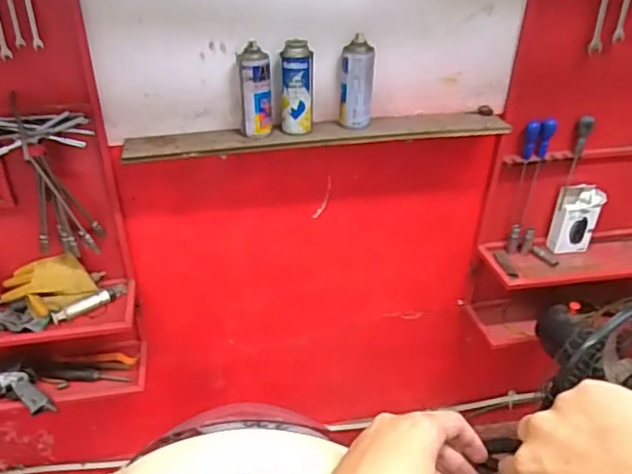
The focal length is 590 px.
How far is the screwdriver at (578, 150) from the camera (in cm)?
137.2
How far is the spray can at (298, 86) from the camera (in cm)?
116.1
